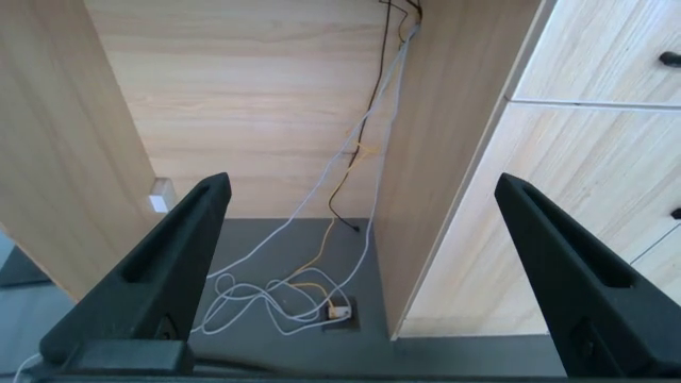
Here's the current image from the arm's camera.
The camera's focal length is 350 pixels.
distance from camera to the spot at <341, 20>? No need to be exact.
approximately 84 cm
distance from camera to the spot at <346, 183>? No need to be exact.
approximately 123 cm
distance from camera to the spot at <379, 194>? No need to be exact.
approximately 122 cm
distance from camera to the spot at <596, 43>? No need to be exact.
approximately 40 cm
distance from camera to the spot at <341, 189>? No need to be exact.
approximately 125 cm
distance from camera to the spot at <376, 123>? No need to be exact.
approximately 106 cm
